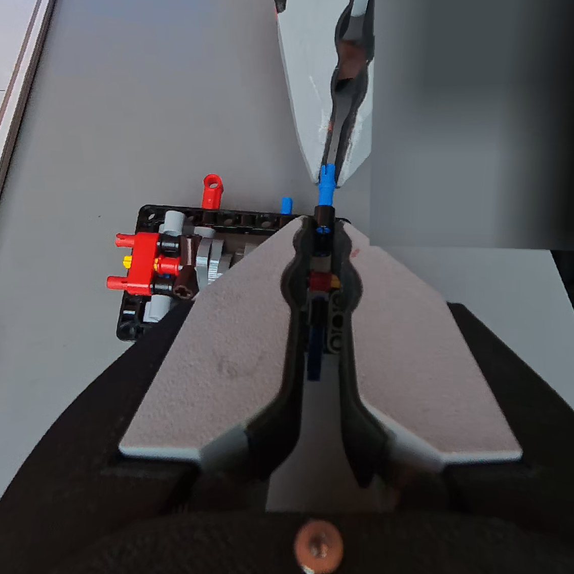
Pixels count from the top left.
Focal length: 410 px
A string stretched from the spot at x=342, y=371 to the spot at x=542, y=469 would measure 4 cm.
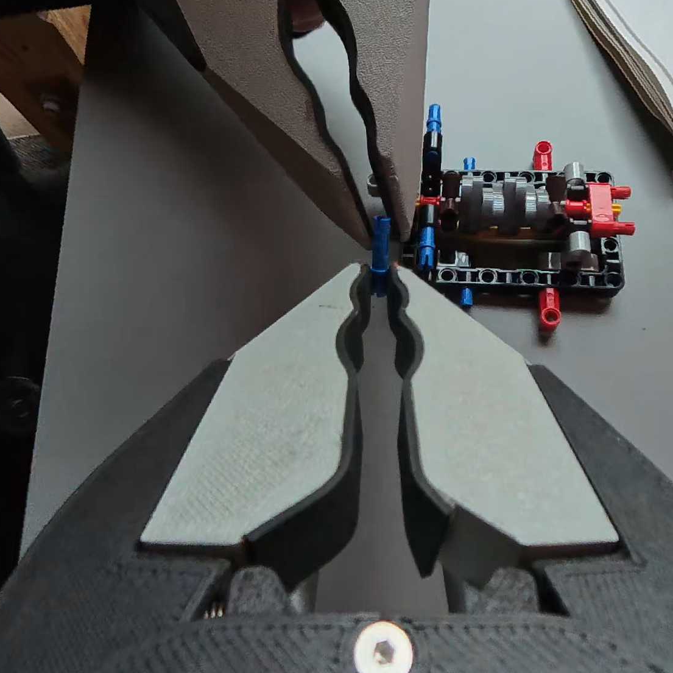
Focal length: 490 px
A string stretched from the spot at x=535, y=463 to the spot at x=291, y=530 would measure 4 cm.
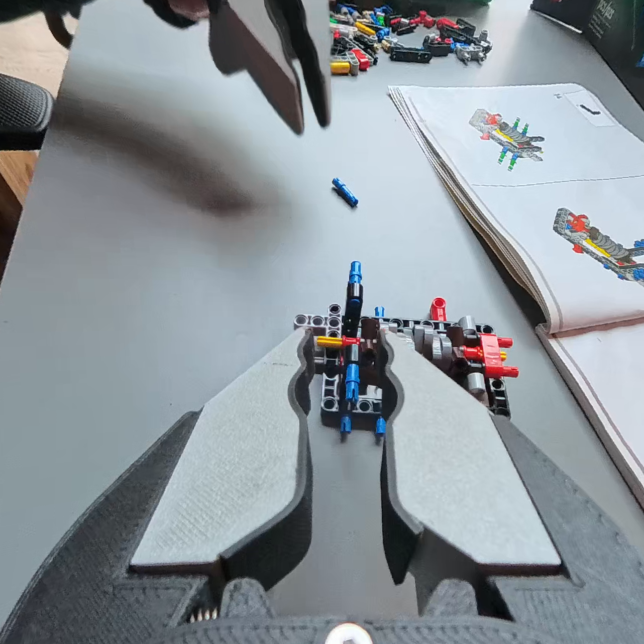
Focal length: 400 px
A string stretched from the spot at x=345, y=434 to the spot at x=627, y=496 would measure 13 cm.
